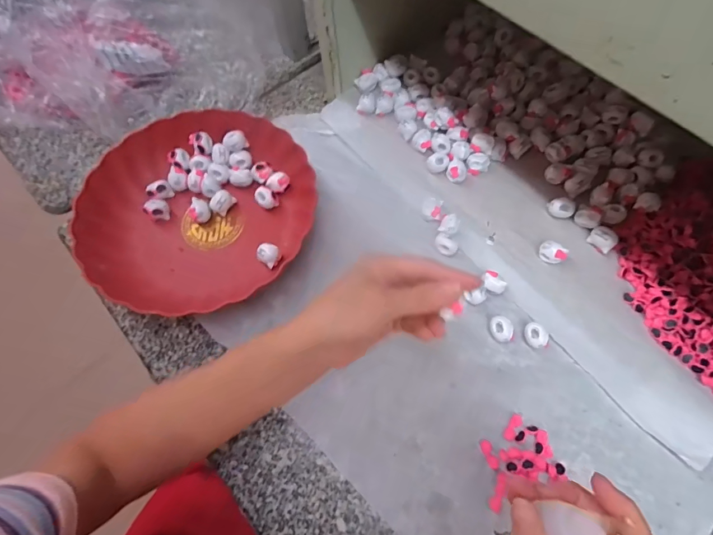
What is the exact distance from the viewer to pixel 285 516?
0.346m

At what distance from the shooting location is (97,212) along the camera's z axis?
0.448 metres

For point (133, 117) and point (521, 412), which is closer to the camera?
point (521, 412)

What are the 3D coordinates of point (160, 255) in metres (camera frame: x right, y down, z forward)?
(-0.212, -0.013, 0.448)

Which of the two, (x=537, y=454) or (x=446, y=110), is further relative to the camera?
(x=446, y=110)

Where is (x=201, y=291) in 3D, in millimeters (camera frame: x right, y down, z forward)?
(-163, 26, 434)

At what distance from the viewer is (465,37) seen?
53.3 centimetres

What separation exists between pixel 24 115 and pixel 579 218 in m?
0.634

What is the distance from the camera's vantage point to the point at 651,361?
36.8cm

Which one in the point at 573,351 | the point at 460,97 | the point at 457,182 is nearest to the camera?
the point at 573,351

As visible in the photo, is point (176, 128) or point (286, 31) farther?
point (286, 31)

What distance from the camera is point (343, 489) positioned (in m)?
0.351

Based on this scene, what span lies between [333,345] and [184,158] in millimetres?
338

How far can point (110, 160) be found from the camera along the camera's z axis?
46.2 centimetres

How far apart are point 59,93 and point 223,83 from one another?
0.178 meters

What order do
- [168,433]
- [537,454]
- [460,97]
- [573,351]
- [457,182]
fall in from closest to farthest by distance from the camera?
1. [168,433]
2. [537,454]
3. [573,351]
4. [457,182]
5. [460,97]

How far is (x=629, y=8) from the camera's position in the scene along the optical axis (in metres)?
0.198

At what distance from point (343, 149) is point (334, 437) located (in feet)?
1.089

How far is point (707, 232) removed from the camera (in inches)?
15.34

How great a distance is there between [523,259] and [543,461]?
0.194 meters

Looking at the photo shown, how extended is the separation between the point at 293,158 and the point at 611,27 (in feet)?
1.090

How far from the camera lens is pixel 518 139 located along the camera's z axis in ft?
1.494

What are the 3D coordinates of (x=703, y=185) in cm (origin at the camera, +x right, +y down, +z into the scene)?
(36.9, -8.8, 41.5)
